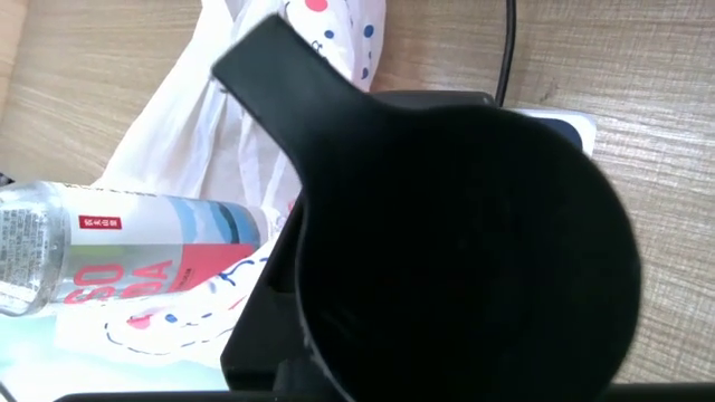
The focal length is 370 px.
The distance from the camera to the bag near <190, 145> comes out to 30.8 cm.
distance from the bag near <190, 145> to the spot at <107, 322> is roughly 16.8 cm
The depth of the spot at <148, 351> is 18.9 cm.
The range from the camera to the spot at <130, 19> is 40.4 cm.
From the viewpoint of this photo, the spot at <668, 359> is 16.1 cm away.
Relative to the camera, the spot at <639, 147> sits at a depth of 17.8 cm.
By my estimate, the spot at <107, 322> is 17.8 cm from the camera.
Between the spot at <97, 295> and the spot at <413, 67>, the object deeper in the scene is the spot at <413, 67>.
